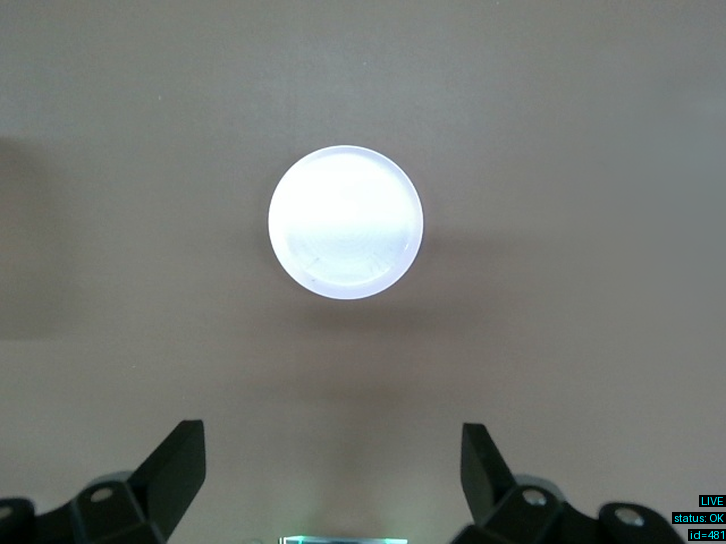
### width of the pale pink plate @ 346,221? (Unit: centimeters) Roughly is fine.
19 centimeters

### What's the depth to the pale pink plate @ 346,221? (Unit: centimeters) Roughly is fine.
54 centimeters

